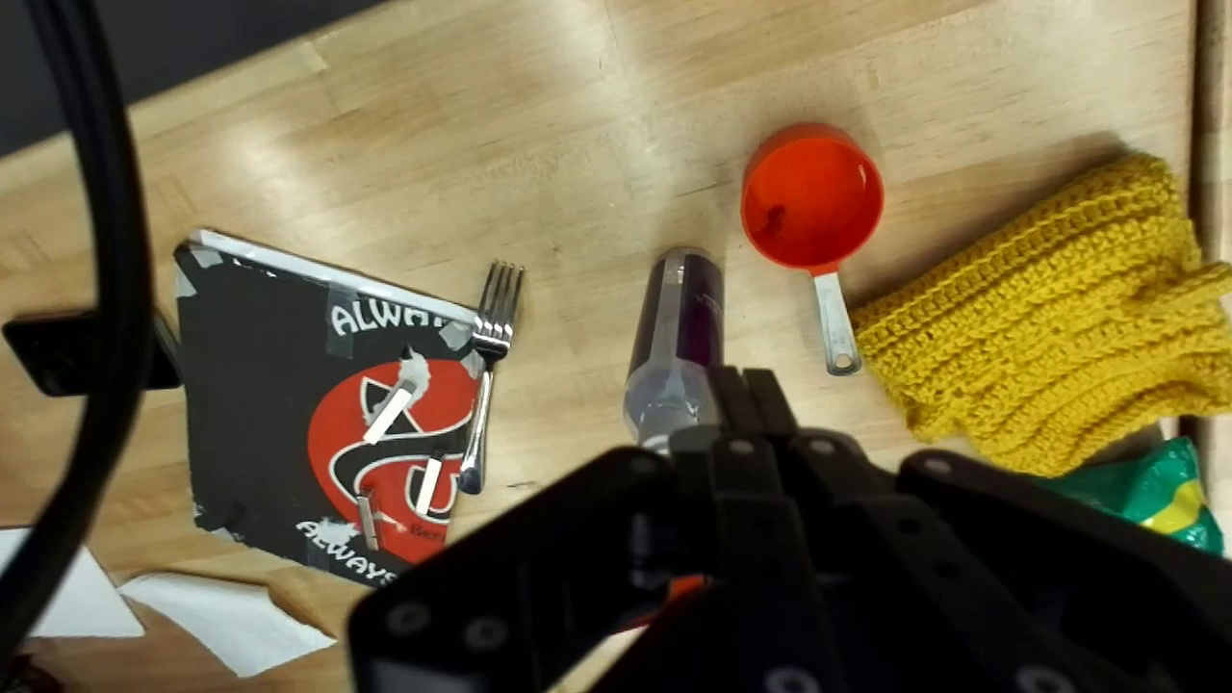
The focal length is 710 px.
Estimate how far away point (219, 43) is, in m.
0.410
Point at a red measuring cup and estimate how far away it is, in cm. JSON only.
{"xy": [814, 198], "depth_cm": 40.3}
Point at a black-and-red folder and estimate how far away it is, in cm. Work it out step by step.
Position in the image: (260, 385)
Endpoints: (182, 376), (459, 458)
Size in pixels = sqrt((459 - 182)**2 + (458 - 376)**2) = 289 px
Actual size ~ 22.2 cm
Depth = focal length * actual size / size in pixels = 710 * 22.2 / 289 = 54.5 cm
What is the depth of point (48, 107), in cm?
45.8
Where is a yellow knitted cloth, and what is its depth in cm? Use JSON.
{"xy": [1058, 317], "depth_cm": 37.4}
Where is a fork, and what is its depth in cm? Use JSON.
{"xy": [494, 356], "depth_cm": 48.1}
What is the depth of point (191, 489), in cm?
61.0
